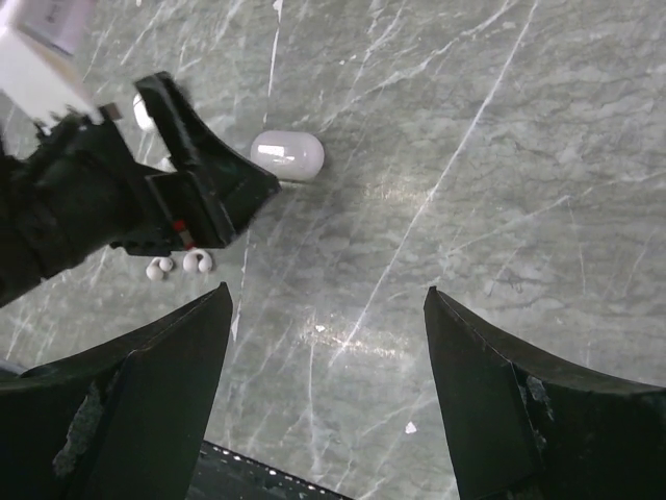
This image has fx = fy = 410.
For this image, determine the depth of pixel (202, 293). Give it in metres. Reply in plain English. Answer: The depth at pixel (202, 293) is 0.397 metres.
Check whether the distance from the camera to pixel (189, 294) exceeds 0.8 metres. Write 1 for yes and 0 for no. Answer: 0
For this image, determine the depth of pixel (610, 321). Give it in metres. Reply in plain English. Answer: The camera sees pixel (610, 321) at a depth of 0.273 metres.
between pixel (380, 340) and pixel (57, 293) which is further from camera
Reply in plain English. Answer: From the camera's viewpoint, the farther of pixel (380, 340) and pixel (57, 293) is pixel (57, 293).
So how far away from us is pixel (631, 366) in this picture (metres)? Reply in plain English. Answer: Pixel (631, 366) sits 0.268 metres from the camera.
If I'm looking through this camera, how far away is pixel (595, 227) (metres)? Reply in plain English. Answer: The camera sees pixel (595, 227) at a depth of 0.277 metres.
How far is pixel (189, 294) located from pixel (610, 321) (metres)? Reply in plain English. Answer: A straight line from pixel (189, 294) to pixel (610, 321) would be 0.354 metres long.
